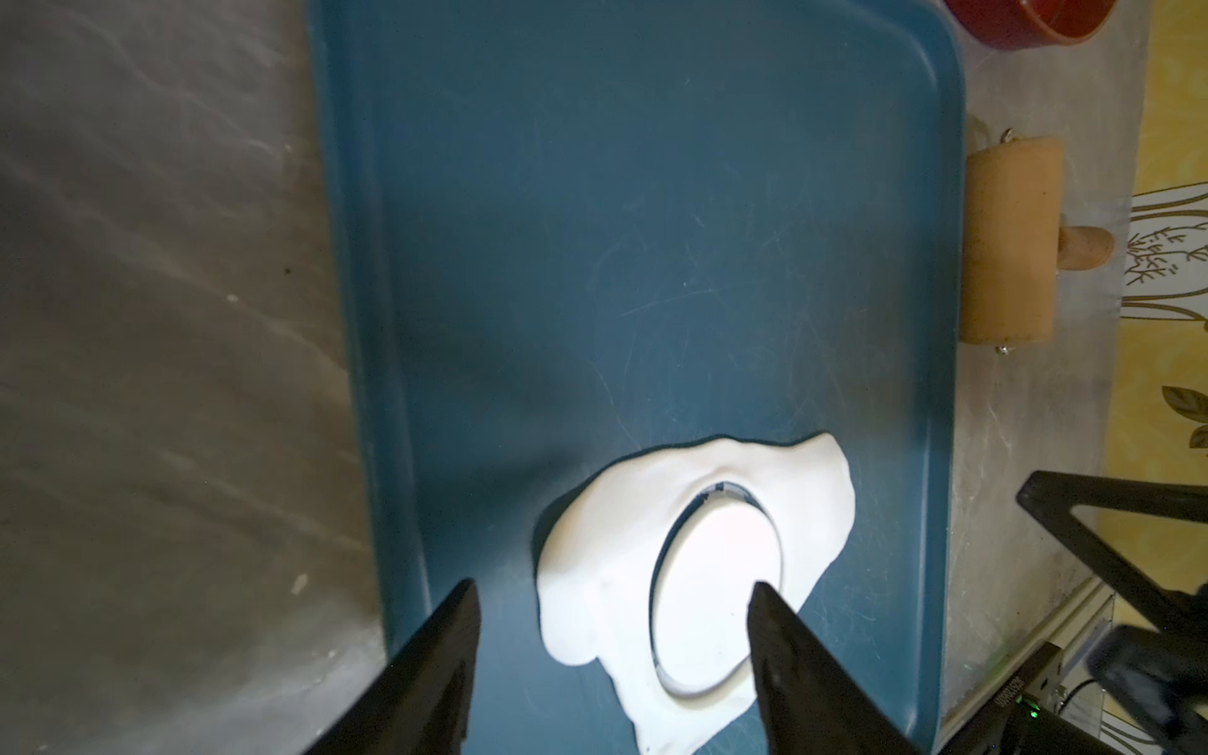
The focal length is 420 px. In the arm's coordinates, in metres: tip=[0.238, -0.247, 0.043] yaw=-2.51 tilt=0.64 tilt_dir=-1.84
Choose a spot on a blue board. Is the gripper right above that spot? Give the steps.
Blue board: pixel (648, 197)
Where the gripper would land: (552, 541)
Gap right in the image ≈ 0.034 m
Gap up in the image ≈ 0.096 m
Image right, in the arm's axes = (cos(yaw), sin(yaw)) = (cos(-2.51), sin(-2.51)) = (-0.807, -0.590)
Image up, in the arm's axes = (-sin(yaw), cos(yaw)) = (0.590, -0.807)
Move = gap right * image right + gap up * image up = 0.034 * (-0.807, -0.590) + 0.096 * (0.590, -0.807) = (0.029, -0.098) m
New position = tip + move = (0.238, -0.247) + (0.029, -0.098) = (0.267, -0.345) m
Length of the move = sqrt(0.029^2 + (-0.098)^2) = 0.102 m
Lined up (within 0.02 m)? 0.102 >= 0.02, so no
